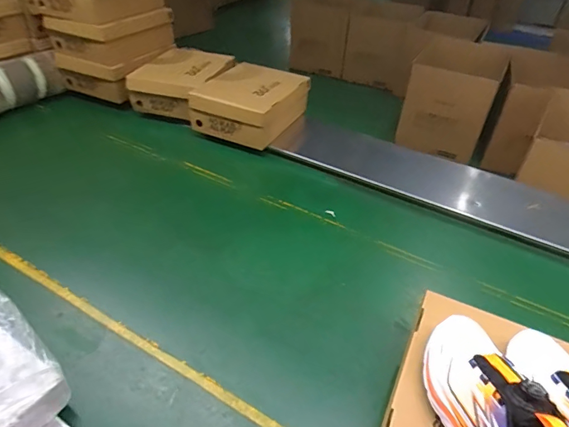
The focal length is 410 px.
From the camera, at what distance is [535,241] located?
3.303 ft

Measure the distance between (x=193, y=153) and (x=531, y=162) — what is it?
1421 millimetres

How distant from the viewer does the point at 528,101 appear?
211.6 cm

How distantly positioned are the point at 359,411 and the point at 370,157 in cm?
85.4

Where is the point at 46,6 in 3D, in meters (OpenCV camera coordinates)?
(-0.769, -0.668, 1.330)

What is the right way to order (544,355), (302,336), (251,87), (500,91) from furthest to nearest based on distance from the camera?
1. (500,91)
2. (251,87)
3. (302,336)
4. (544,355)

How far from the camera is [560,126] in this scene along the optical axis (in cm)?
202.2

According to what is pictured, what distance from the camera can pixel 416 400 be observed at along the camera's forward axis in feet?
1.716

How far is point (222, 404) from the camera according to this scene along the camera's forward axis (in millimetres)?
628

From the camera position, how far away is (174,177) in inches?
46.85

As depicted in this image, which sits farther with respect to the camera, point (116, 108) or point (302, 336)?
point (116, 108)

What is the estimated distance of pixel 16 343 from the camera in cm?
60.8

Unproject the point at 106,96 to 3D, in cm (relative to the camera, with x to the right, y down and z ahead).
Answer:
(-62.7, -41.3, 144.6)

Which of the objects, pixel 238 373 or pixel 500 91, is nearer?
pixel 238 373

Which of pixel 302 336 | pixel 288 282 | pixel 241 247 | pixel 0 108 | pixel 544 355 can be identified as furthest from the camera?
pixel 0 108

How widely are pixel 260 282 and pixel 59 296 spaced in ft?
1.223

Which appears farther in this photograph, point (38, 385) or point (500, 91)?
point (500, 91)

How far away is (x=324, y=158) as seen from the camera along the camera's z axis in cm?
129.0

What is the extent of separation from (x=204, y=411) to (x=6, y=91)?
114.5cm

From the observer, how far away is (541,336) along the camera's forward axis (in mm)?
555

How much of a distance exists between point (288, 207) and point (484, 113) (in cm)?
179.6

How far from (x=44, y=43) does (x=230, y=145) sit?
2.835 feet

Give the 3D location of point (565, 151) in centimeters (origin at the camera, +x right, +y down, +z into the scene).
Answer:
(116.4, -25.6, 163.5)
